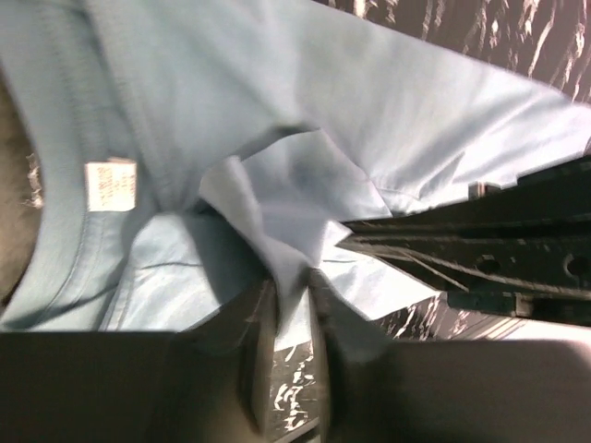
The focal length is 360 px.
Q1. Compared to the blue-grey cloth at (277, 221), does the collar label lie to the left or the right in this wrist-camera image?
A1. Left.

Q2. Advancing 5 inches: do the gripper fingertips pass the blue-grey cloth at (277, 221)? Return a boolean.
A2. True

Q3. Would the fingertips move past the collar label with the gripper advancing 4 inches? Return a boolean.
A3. True

